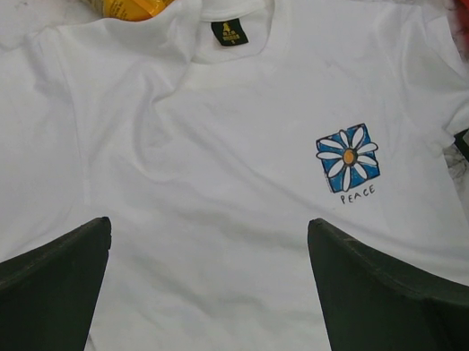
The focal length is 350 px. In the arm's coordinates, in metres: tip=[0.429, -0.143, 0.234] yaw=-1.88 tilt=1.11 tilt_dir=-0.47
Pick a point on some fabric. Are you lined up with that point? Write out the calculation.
Fabric: pixel (209, 147)
Where the gripper would land if lowered straight down: (152, 244)
Error right in the picture ≈ 0.055 m
Error up in the picture ≈ 0.103 m
Picture right, in the arm's axes = (cos(yaw), sin(yaw)) = (cos(-1.88), sin(-1.88)) = (-0.304, -0.953)
Picture up, in the arm's axes = (-sin(yaw), cos(yaw)) = (0.953, -0.304)
Move = error right × picture right + error up × picture up = 0.055 × (-0.304, -0.953) + 0.103 × (0.953, -0.304) = (0.081, -0.084) m
Target = tip + move = (0.429, -0.143) + (0.081, -0.084) = (0.510, -0.227) m
Distance to move = √(0.081² + (-0.084)²) = 0.117 m
Lined up (within 0.02 m)? 0.117 ≥ 0.02, so no
